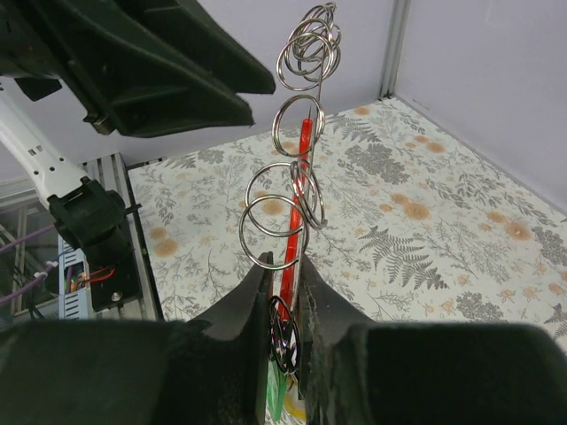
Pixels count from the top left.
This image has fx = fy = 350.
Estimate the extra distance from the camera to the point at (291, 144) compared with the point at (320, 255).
about 0.220 m

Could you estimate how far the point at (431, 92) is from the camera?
about 0.849 m

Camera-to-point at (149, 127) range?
about 0.207 m

